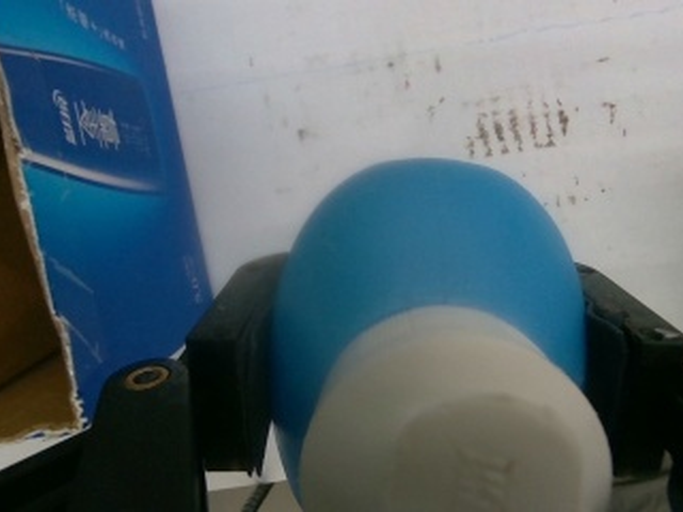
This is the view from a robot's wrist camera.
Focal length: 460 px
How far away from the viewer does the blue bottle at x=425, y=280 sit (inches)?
2.9

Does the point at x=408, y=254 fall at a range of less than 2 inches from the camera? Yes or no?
No

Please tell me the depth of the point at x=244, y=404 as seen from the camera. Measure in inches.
2.9

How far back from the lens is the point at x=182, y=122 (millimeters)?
324

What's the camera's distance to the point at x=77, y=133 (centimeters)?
20.5

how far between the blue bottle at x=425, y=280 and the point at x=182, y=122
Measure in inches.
11.7

